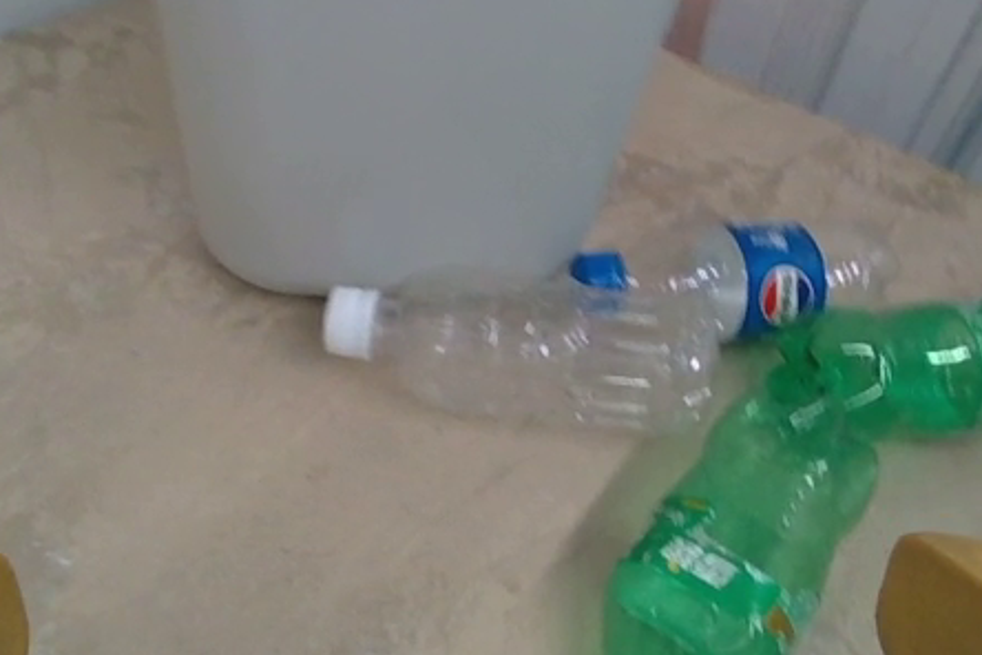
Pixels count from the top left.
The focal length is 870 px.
If the arm adds an item to the left end of the row formed by the green bottle at pixel (713, 600) and the plastic bottle at pixel (560, 352), which one does it go next to, the plastic bottle at pixel (560, 352) or the green bottle at pixel (713, 600)?

The plastic bottle.

If objects in the photo were listed from top to bottom, which of the green bottle at pixel (713, 600) or the plastic bottle at pixel (560, 352) would come earlier?

The plastic bottle.

If the arm reached for the image centre instead of the green bottle at pixel (713, 600), which way would it need to shift to reach the green bottle at pixel (713, 600), right or left?

Right.

Calling sorted(objects, key=lambda o: o.y) on pixel coordinates with y pointing down, which is last, the green bottle at pixel (713, 600) or the plastic bottle at pixel (560, 352)?

The green bottle.

